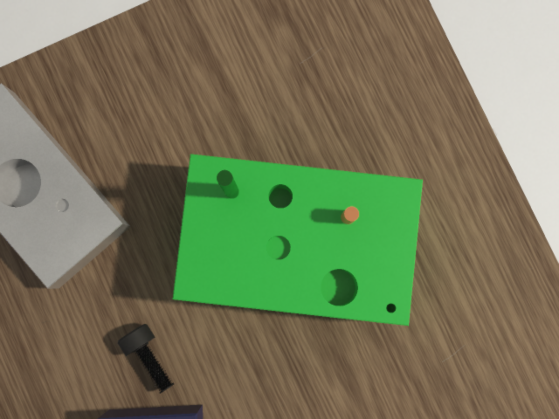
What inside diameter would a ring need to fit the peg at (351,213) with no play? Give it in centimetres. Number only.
0.7
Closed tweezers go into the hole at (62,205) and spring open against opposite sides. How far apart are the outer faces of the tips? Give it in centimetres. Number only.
0.7
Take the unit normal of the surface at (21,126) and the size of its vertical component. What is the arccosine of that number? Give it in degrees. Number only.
0
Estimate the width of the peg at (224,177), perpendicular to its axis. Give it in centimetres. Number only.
0.7
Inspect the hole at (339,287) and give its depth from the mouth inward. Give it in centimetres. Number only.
1.4
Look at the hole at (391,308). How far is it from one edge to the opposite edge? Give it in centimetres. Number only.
0.5
